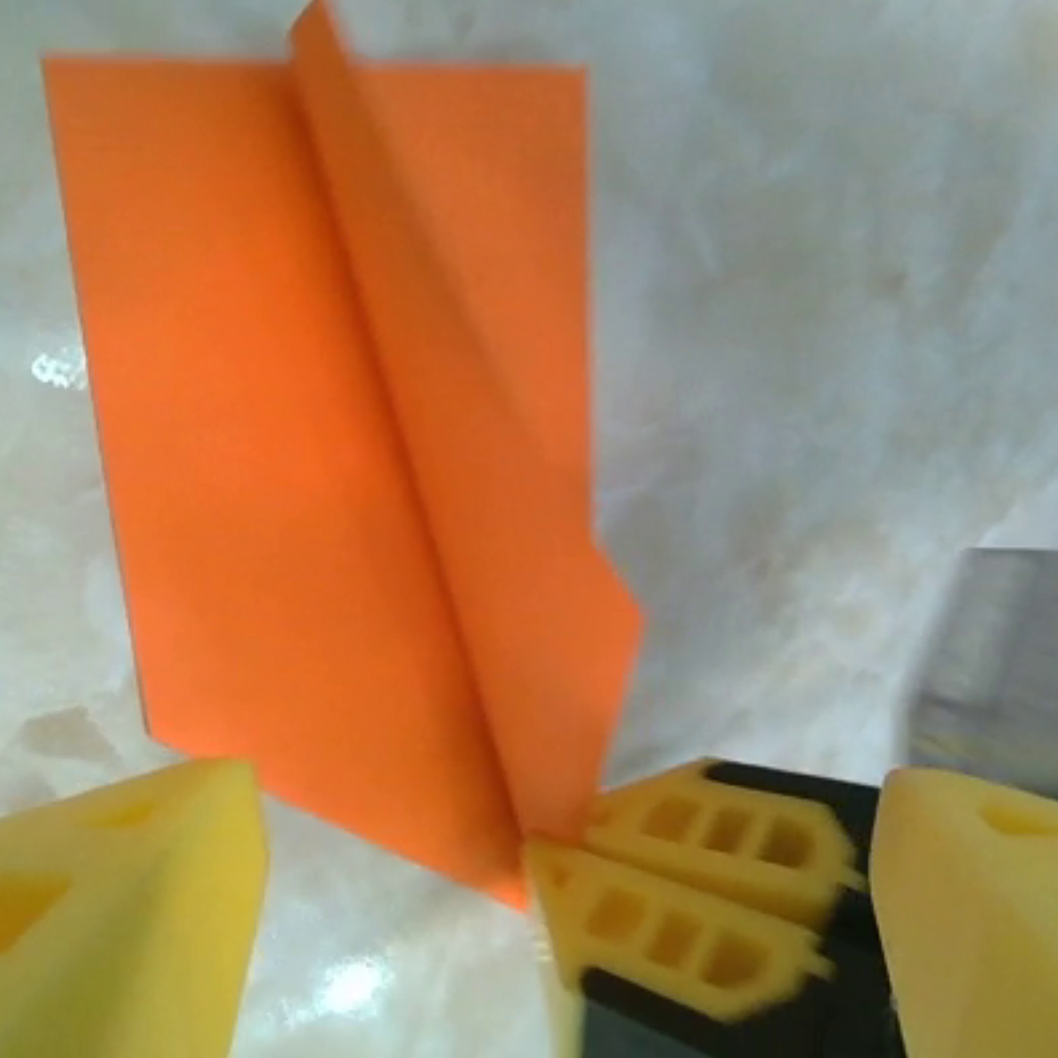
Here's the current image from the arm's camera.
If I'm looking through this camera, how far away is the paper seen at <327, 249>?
That's 16.9 centimetres.

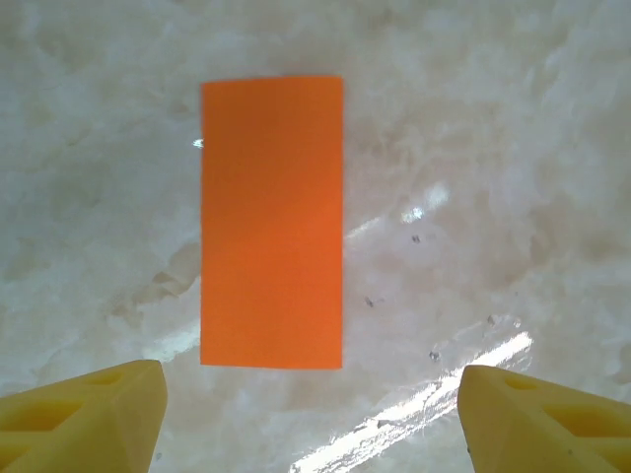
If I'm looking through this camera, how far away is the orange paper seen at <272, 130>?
That's 26.3 centimetres.

